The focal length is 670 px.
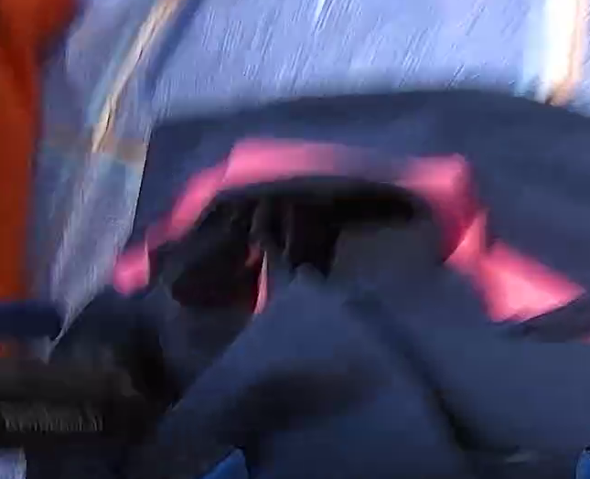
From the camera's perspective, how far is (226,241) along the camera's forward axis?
247mm

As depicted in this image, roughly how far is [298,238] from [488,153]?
0.074m

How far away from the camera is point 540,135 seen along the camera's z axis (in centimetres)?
23.2

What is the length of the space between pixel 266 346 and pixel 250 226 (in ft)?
0.185

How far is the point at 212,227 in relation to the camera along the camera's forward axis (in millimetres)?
253

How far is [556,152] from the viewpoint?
22.5cm

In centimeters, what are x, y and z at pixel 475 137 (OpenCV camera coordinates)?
(6.6, -3.9, 24.8)

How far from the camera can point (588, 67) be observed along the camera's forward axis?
0.240m

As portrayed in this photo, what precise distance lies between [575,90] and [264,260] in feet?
0.433

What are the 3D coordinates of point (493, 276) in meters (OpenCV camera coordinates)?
(0.064, 0.012, 0.216)

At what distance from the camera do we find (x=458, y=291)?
0.217 m

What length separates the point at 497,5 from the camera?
28.4 centimetres

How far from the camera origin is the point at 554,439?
0.554ft

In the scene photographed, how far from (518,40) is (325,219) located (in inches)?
4.48

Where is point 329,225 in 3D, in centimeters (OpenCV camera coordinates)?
(1.2, -0.5, 24.5)

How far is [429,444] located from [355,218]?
98 millimetres

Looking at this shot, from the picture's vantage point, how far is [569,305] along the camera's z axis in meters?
0.186
